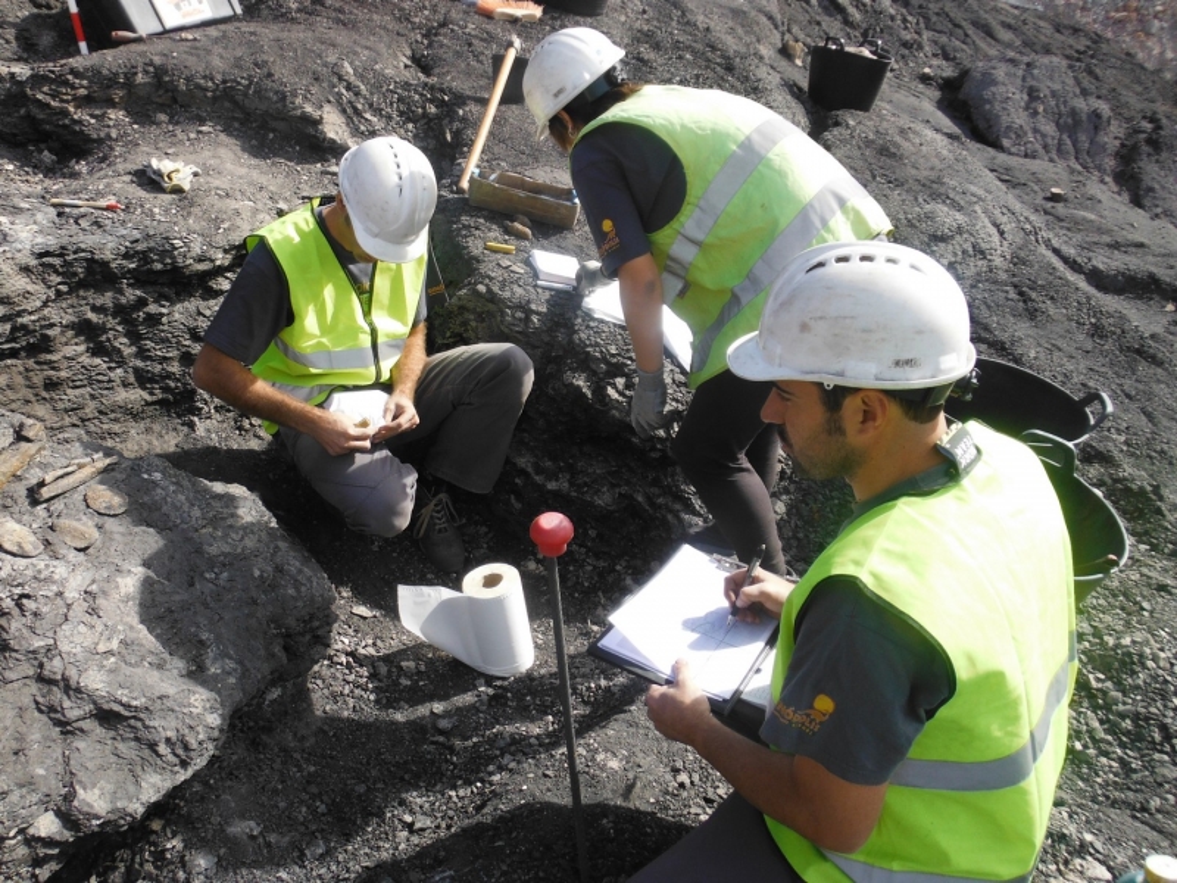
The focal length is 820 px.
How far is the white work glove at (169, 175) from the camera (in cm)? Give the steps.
Opposite edges: (145, 164), (199, 174)
Actual span parallel to the image plane ~ 25.9 cm
Apparent span = sqrt((199 - 145)**2 + (174 - 164)**2) = 55 px
Depth = focal length * actual span / apparent span = 820 * 25.9 / 55 = 386.1 cm
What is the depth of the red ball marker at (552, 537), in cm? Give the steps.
Opposite edges: (552, 511), (552, 558)
Actual span parallel to the image plane ~ 10.1 cm
Apparent span = 558 - 511 = 47 px
Depth = focal length * actual span / apparent span = 820 * 10.1 / 47 = 176.2 cm
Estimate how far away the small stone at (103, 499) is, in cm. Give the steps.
Opposite edges: (85, 491), (127, 509)
Actual span parallel to the image plane ~ 13.7 cm
Apparent span = sqrt((127 - 85)**2 + (509 - 491)**2) = 46 px
Depth = focal length * actual span / apparent span = 820 * 13.7 / 46 = 244.2 cm
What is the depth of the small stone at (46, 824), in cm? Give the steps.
Opposite edges: (26, 833), (72, 833)
Actual span parallel to the image plane ~ 10.9 cm
Apparent span = 72 - 26 = 46 px
Depth = focal length * actual span / apparent span = 820 * 10.9 / 46 = 194.3 cm
